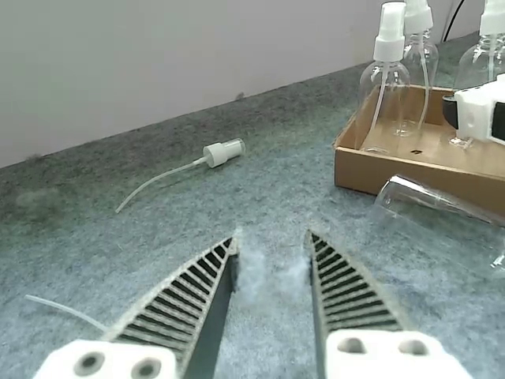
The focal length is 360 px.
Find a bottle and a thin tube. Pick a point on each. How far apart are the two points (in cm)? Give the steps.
Bottle: pixel (384, 82), depth: about 30.0 cm
Thin tube: pixel (35, 299), depth: about 25.5 cm
Difference in the image plane: about 31.5 cm
Depth difference = 30.0 - 25.5 = 4.5 cm
Distance = sqrt(difference in the image plane^2 + depth difference^2) = sqrt(31.5^2 + 4.5^2) = 31.8 cm
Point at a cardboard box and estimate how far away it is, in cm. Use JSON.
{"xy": [470, 174], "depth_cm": 26.1}
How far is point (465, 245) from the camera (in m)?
0.262
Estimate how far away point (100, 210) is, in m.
0.335
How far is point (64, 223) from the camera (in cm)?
32.4
